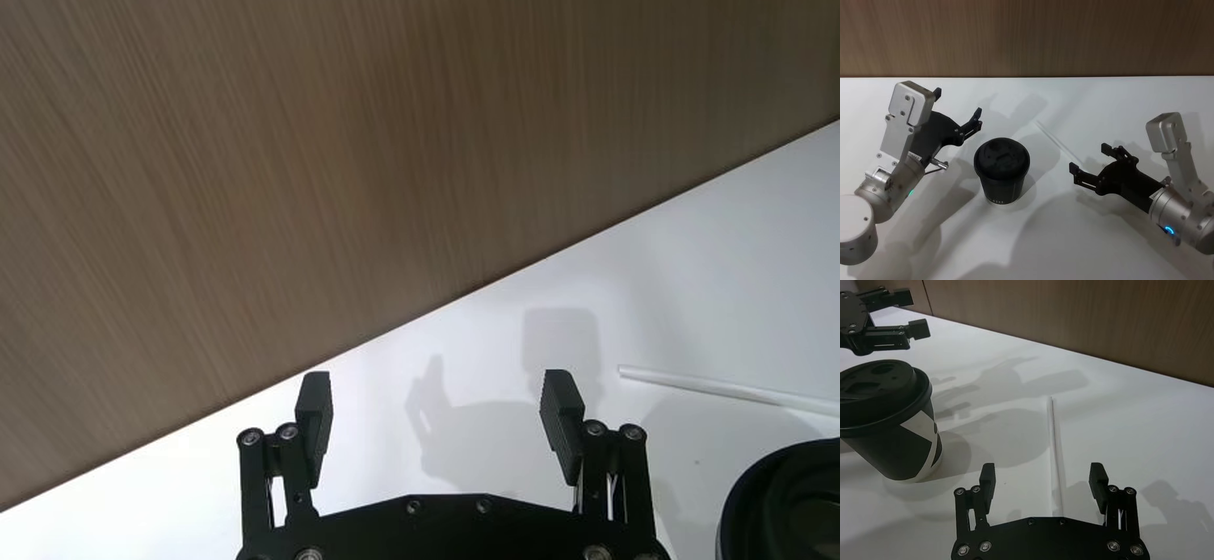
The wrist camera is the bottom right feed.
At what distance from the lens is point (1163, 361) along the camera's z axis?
0.358 meters

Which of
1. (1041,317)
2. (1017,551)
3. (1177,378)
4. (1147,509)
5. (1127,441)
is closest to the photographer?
(1017,551)

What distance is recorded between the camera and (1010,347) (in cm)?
45.6

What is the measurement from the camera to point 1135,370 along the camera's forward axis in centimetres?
37.6

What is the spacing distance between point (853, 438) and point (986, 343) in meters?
0.354

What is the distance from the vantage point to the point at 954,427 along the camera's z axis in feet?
0.959

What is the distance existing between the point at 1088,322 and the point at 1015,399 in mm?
191

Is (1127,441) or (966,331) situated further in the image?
(966,331)

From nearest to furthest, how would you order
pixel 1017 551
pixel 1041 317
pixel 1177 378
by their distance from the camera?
pixel 1017 551 < pixel 1177 378 < pixel 1041 317

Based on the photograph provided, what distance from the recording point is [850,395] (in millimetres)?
165

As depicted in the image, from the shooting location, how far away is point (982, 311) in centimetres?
50.9

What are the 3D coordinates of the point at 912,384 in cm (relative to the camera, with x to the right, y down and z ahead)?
(-9.4, -2.9, 18.4)

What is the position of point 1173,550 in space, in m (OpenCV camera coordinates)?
(0.116, 0.105, 0.182)

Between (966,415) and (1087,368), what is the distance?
216 mm

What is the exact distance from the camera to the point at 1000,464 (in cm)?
25.0

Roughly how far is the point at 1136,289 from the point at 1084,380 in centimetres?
14.4

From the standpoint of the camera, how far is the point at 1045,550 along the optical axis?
0.099 meters

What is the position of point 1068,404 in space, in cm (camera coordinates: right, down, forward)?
(5.6, -2.2, 32.0)

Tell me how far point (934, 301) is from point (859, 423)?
52.6 cm

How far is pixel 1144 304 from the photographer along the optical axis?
1.066ft

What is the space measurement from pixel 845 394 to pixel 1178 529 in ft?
0.938

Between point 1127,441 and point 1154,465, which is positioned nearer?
point 1154,465

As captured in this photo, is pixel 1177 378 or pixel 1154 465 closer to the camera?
pixel 1154 465
